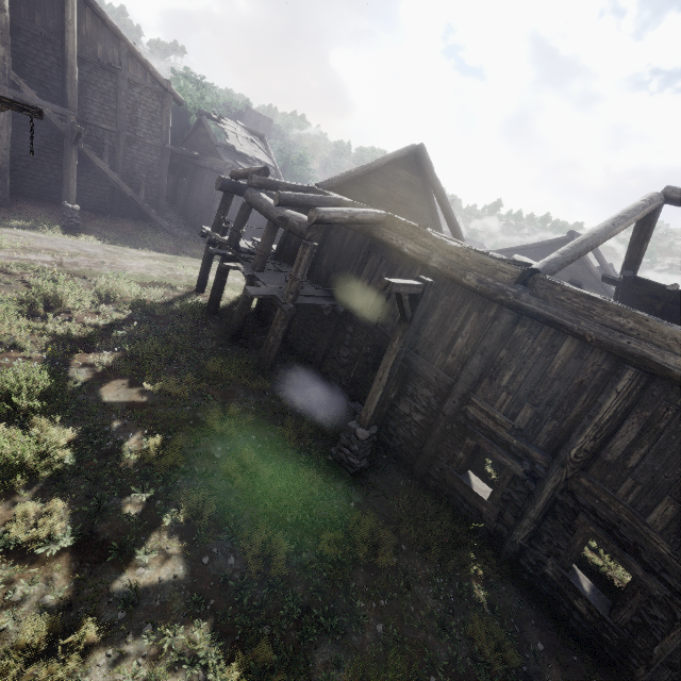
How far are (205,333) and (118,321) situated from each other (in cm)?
261

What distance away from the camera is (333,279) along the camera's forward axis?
11.6 meters

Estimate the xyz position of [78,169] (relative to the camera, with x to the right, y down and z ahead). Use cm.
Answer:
(-1485, -967, 1928)

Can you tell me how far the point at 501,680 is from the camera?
5.12 meters

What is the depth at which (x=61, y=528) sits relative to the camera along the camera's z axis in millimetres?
4945

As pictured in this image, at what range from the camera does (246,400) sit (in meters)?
9.33

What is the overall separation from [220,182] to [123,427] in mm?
10083

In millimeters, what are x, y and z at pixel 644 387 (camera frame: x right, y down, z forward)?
(5085, 793, 5699)

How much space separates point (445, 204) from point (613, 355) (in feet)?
36.9

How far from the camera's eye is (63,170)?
17.3 m

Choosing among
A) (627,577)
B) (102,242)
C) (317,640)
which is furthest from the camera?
(102,242)

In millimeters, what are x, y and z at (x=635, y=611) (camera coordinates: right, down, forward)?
(4864, 4461, 5609)

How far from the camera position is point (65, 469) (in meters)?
5.79

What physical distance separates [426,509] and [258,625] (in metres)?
3.92

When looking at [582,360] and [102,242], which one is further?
[102,242]

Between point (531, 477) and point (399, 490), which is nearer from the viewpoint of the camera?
point (531, 477)

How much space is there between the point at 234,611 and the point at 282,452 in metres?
3.40

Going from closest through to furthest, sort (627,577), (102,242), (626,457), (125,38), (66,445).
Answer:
(626,457)
(66,445)
(627,577)
(102,242)
(125,38)

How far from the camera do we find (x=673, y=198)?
8.90 metres

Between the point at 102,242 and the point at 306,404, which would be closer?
the point at 306,404

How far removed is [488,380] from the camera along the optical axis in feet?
24.9

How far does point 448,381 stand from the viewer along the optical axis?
27.0ft

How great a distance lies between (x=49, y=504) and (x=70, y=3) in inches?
843
